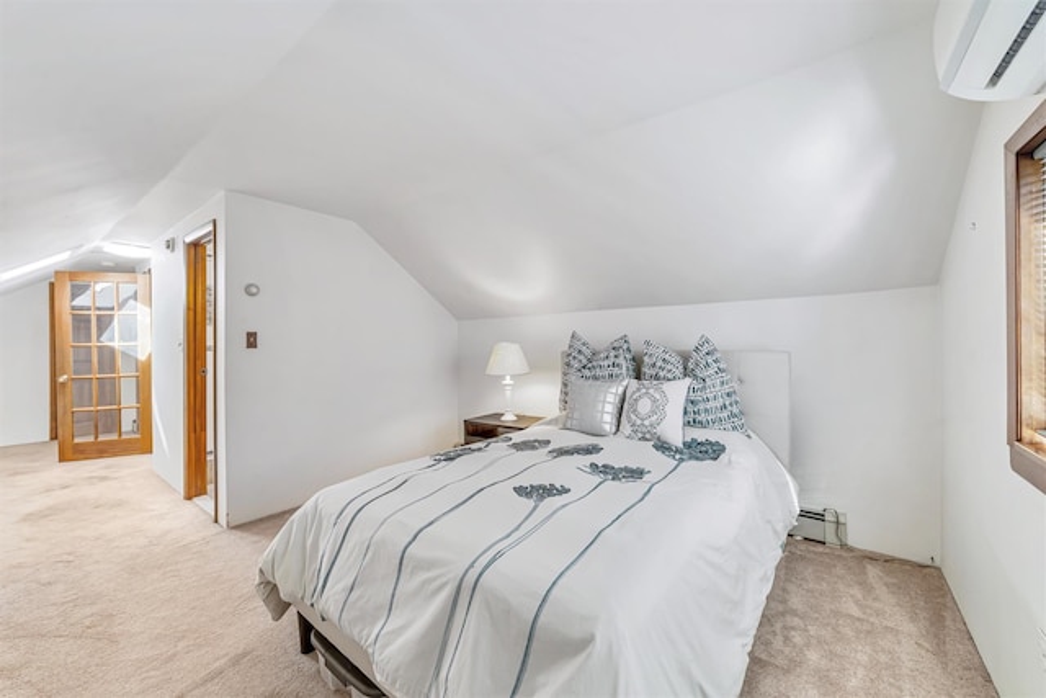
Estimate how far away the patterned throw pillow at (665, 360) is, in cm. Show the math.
Edges: (640, 368), (685, 368)
Real size ≈ 28.2 cm
Apparent size = 685 − 640 = 45 px
Focal length ≈ 430 px
Depth = focal length × real size ÷ apparent size = 430 × 28.2 ÷ 45 = 269.5 cm
